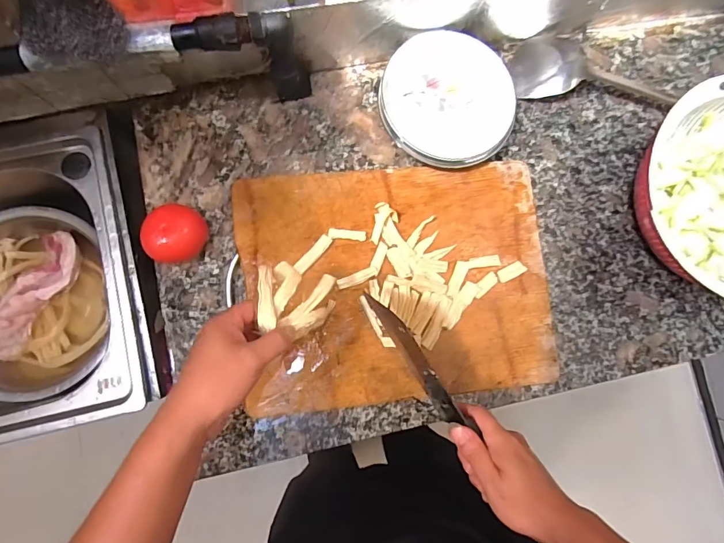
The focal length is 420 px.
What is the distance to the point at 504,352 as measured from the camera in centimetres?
53.2

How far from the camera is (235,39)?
0.440 meters

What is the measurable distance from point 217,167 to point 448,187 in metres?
0.302

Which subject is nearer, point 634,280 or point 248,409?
point 248,409

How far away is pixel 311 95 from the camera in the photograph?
0.574 meters

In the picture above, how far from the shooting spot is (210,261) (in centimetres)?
53.7

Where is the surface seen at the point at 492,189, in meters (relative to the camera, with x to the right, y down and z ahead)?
(0.171, -0.108, 0.554)

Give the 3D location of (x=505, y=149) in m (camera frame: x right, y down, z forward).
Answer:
(0.201, -0.171, 0.591)

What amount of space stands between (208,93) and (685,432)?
162.1 cm

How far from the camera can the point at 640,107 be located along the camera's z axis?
609 millimetres

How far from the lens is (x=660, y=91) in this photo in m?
0.607

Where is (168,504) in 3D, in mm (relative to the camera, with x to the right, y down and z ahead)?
(-135, 163, 295)

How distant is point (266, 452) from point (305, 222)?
0.288 m

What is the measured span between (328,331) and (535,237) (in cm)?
29.7

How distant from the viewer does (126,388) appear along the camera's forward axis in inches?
20.71

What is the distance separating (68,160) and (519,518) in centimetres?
65.6

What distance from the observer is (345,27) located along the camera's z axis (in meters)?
0.509

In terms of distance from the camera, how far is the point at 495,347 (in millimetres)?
532

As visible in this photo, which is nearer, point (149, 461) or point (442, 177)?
point (149, 461)

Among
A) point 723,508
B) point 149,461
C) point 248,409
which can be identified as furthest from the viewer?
point 723,508

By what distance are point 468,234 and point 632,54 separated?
0.379m

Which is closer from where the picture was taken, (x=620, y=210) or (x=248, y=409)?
(x=248, y=409)

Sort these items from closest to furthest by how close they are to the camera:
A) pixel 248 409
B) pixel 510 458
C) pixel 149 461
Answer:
pixel 149 461 → pixel 510 458 → pixel 248 409
